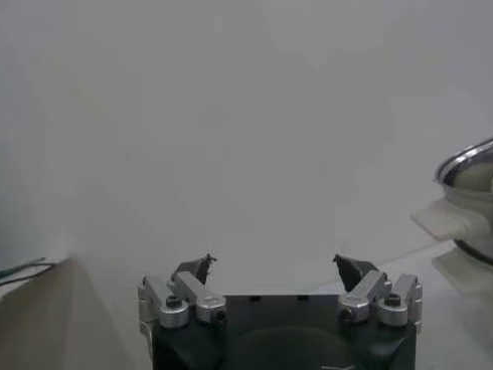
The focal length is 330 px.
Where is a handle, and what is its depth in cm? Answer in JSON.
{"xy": [450, 222], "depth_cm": 32.4}
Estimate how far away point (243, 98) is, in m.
0.65
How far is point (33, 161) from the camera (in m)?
0.68
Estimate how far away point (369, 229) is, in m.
0.70
